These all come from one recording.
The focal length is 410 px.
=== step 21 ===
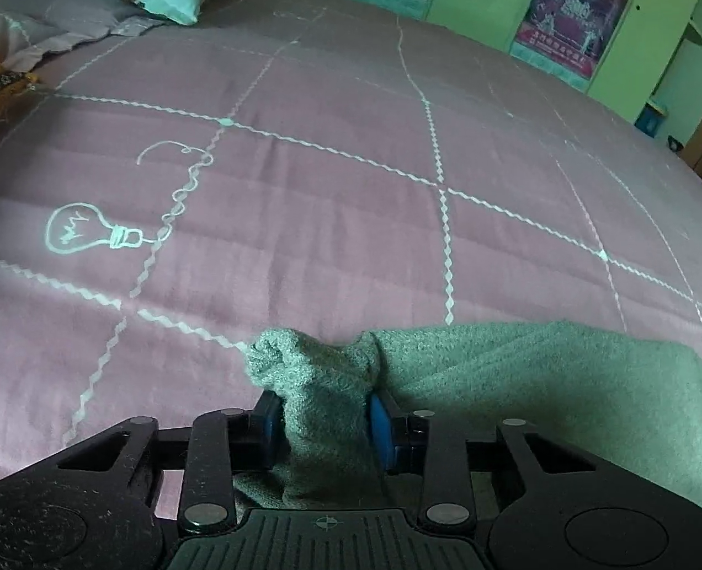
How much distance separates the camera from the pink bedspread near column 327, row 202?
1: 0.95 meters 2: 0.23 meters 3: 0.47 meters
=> 2
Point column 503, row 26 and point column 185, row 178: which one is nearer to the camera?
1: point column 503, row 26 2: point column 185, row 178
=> 2
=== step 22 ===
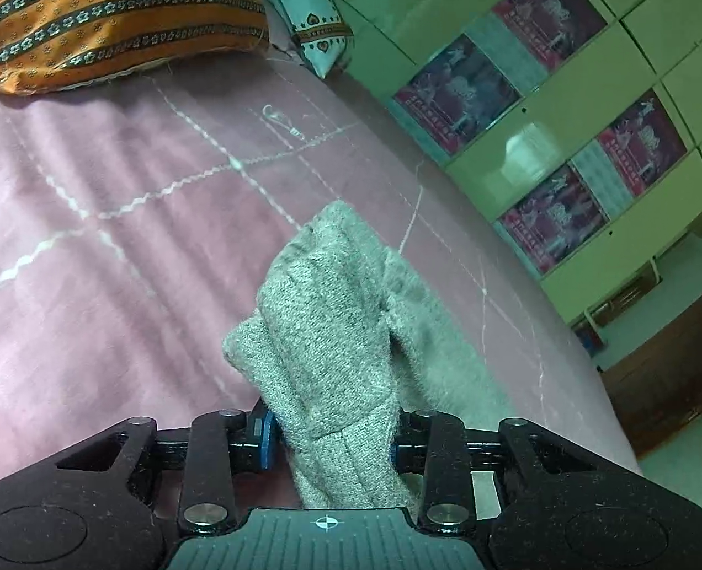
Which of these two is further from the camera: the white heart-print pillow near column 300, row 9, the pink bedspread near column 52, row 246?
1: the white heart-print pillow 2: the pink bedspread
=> 1
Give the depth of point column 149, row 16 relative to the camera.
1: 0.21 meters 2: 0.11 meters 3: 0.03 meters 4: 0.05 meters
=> 1
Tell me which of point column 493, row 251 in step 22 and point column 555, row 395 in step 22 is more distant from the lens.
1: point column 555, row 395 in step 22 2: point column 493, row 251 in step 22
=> 2
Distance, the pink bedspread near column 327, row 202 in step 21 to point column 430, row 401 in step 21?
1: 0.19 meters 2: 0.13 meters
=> 2
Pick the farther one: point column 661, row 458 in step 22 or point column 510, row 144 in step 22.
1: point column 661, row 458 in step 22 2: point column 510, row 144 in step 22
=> 1
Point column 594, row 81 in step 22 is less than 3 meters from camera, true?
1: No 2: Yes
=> 2
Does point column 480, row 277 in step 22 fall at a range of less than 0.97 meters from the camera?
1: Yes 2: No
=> 1
